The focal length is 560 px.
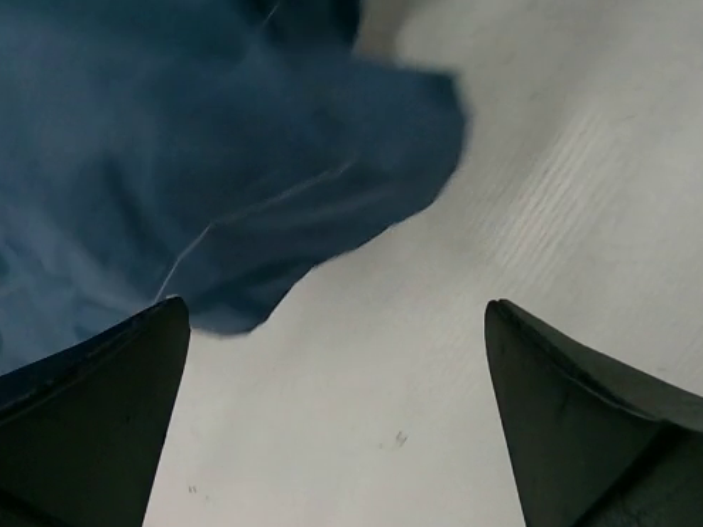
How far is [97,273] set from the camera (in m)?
0.249

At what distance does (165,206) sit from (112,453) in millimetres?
137

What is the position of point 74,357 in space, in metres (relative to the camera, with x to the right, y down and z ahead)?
(-0.050, 0.017, 0.102)

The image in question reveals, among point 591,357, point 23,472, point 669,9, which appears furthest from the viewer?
point 669,9

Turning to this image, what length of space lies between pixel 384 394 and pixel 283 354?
59mm

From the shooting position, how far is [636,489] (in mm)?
70

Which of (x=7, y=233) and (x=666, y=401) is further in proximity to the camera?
(x=7, y=233)

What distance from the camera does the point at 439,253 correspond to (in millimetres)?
277

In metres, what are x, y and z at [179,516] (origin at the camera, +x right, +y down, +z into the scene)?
(-0.106, 0.156, 0.348)

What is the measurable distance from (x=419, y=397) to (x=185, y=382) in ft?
0.431

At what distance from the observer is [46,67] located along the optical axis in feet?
0.715

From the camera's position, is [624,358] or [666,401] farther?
[624,358]

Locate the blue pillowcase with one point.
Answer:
[162, 111]

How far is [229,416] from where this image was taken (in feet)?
1.055

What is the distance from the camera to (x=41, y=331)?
292 mm

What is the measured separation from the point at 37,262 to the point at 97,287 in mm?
39

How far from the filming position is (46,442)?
83mm

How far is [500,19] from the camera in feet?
0.789
